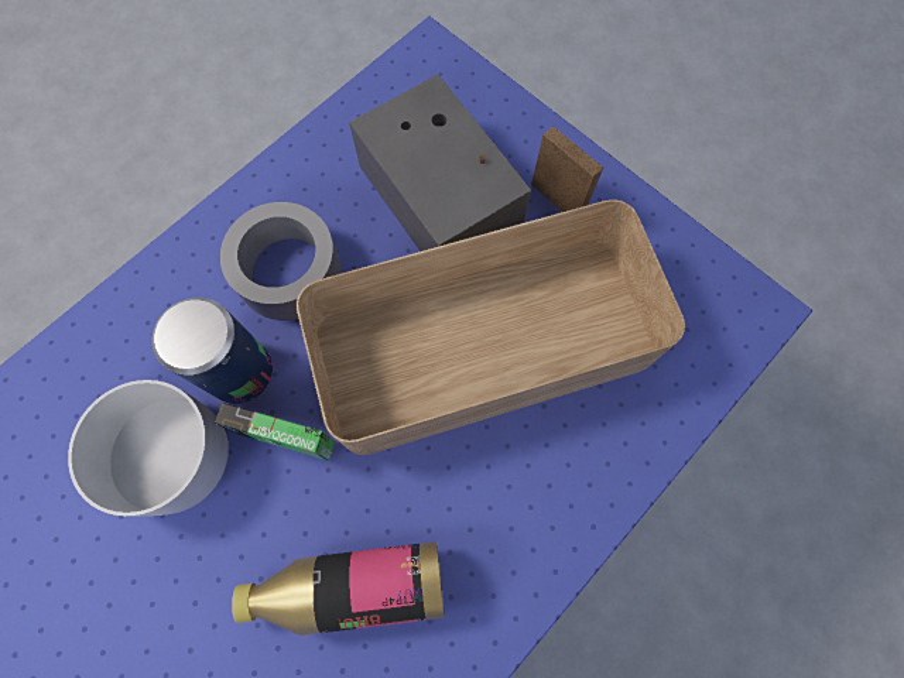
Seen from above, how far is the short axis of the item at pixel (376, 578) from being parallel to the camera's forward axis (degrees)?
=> 7°
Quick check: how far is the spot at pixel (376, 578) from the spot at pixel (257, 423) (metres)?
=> 0.165 meters
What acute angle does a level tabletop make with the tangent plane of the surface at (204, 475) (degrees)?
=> 89°
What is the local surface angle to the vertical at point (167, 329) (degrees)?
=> 90°
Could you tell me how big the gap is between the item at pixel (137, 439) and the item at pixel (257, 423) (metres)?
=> 0.008 meters
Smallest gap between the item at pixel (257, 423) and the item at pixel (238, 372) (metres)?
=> 0.012 meters
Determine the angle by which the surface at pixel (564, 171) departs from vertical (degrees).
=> 0°
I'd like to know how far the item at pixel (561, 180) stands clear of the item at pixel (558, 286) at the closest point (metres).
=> 0.025 meters
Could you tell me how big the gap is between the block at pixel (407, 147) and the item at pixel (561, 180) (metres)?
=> 0.040 meters
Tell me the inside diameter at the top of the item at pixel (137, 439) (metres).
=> 0.109 meters
